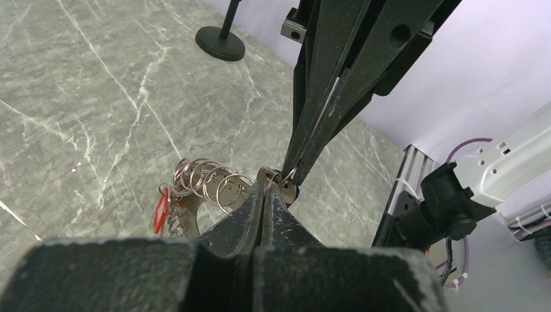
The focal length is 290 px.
how far is pixel (52, 93) from pixel (120, 65) in real life
(in centimetres)
It comes to 11.8 cm.
Compare the depth of pixel (120, 65) and pixel (462, 157); which is closer to the camera?
Pixel (462, 157), I think.
So how much further back is pixel (334, 223) than pixel (538, 121), then? (in centimetres)
I'd say 13.0 cm.
Which would the camera see as farther away: pixel (415, 230) or pixel (272, 188)?
Pixel (415, 230) is the more distant one.
Say how far pixel (462, 157) is from pixel (538, 121). (in centimetres)
Roughly 9.3 cm.
Compute the depth of pixel (52, 93) in camera coordinates. (in centimetres)
Roughly 39.7 cm from the viewpoint.
How far apart are pixel (415, 230) and pixel (272, 188) in real space, point to point? (in centimetres)
Roughly 40.2 cm.
